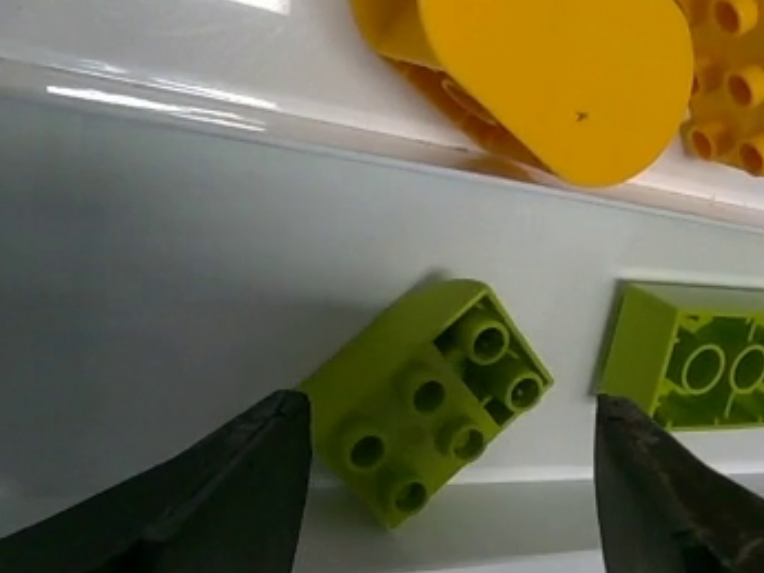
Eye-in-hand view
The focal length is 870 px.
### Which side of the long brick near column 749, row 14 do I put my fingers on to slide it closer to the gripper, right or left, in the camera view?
right

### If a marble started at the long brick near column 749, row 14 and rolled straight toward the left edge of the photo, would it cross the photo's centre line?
yes

